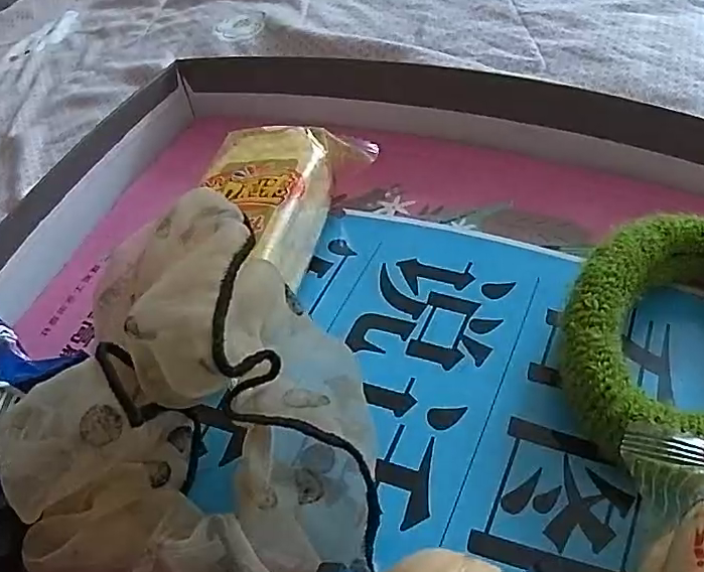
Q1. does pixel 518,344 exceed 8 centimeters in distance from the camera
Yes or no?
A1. yes

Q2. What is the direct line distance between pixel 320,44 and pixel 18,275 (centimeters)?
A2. about 17.2 centimeters

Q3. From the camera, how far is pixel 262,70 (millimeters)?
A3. about 244 millimeters

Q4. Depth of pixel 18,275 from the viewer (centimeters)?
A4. about 20.2 centimeters

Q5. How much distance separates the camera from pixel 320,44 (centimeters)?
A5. about 28.7 centimeters

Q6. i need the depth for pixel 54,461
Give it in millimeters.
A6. about 106 millimeters

